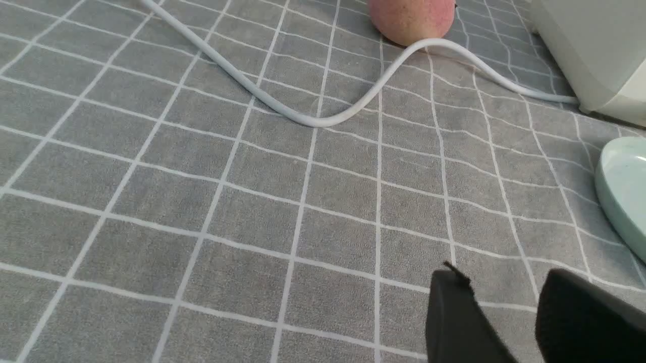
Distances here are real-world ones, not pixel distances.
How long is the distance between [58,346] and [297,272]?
102 mm

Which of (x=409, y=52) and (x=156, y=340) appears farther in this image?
(x=409, y=52)

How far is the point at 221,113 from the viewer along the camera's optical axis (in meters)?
0.285

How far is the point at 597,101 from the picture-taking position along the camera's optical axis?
419 millimetres

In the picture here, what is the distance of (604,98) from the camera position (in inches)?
16.26

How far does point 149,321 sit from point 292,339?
6.0 cm

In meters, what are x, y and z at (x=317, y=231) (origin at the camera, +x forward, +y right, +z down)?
(0.245, -0.005, 0.024)

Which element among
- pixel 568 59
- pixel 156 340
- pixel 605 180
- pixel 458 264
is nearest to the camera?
pixel 156 340

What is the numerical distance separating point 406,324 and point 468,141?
183mm

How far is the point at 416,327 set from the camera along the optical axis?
8.90 inches

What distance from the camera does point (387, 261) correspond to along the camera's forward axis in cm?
24.9

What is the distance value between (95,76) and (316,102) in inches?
5.59

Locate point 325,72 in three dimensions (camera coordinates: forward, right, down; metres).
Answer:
(0.362, 0.000, -0.092)

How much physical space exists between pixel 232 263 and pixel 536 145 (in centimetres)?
28.4

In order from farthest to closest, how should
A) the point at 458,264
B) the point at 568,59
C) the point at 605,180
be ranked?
the point at 568,59 → the point at 605,180 → the point at 458,264

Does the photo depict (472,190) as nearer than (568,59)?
Yes

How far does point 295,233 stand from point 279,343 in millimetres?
62

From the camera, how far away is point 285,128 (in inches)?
11.61

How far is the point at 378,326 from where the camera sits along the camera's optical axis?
0.219m

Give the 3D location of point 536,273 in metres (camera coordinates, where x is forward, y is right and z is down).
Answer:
(0.280, 0.128, 0.052)

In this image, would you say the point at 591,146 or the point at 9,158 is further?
the point at 591,146

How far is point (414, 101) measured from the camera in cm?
37.6

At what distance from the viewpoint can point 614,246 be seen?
0.316 meters
